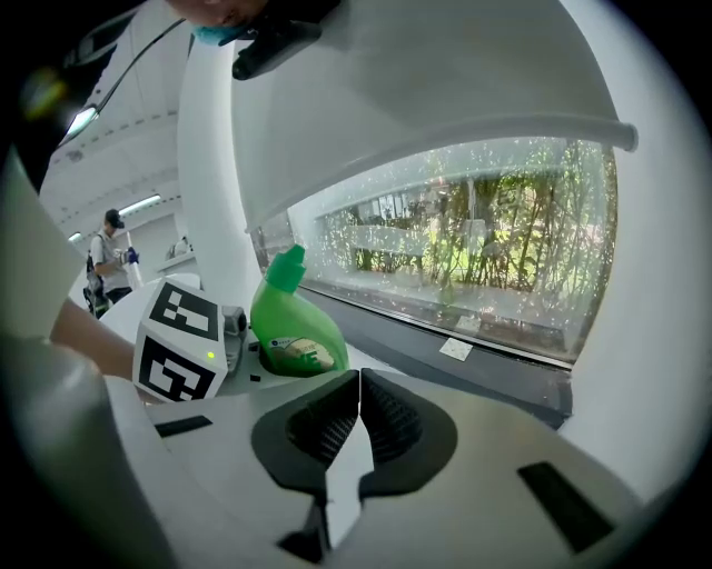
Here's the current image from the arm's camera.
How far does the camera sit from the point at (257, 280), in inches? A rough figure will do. 25 in
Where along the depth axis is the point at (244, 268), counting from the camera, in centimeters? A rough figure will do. 60 cm
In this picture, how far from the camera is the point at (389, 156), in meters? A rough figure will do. 0.14 m
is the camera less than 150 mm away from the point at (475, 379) No
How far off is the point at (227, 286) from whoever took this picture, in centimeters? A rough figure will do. 57 cm
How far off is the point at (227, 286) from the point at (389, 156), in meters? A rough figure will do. 0.71 m
